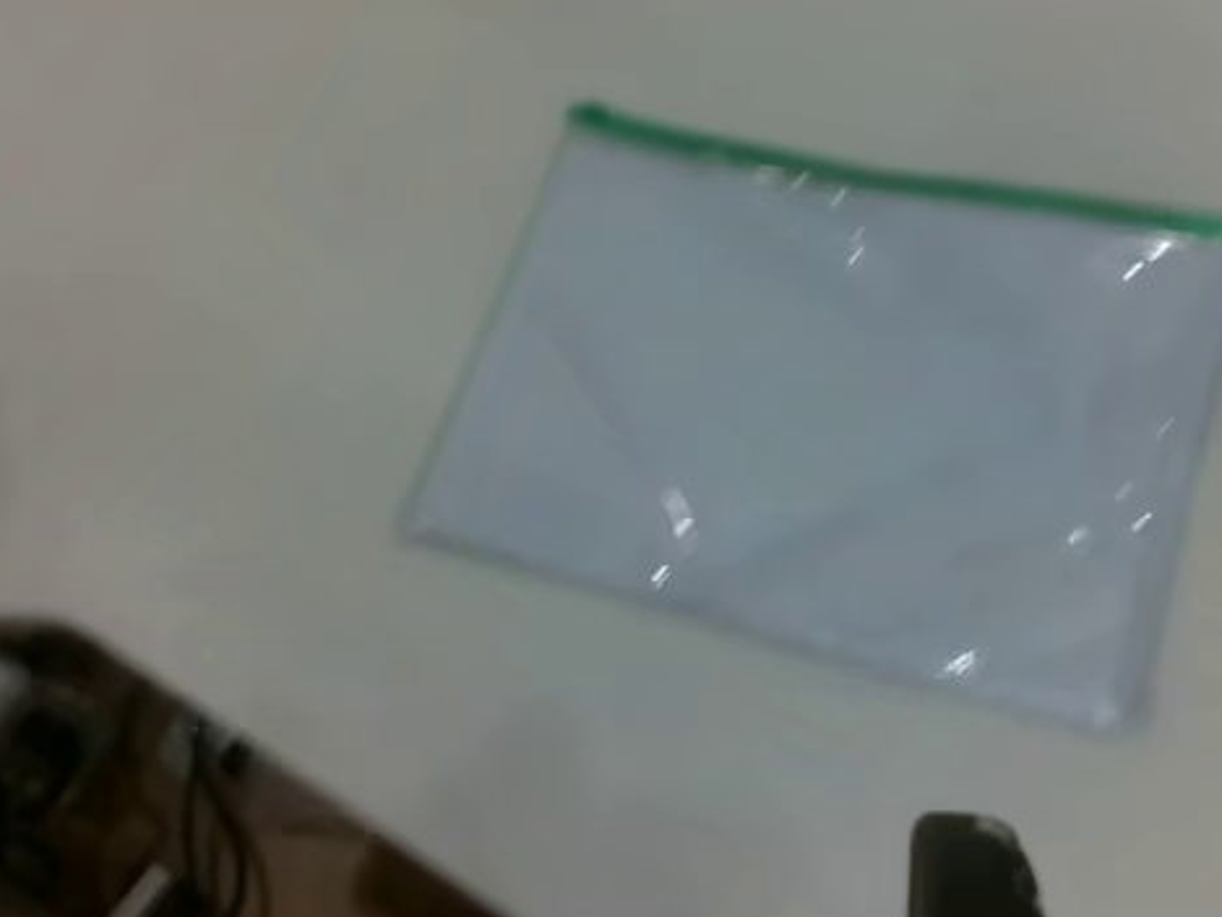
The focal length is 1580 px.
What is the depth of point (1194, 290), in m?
0.672
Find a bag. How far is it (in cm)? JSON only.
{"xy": [855, 412], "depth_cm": 66.6}
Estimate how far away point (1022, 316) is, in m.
0.675
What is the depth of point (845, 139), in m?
0.722
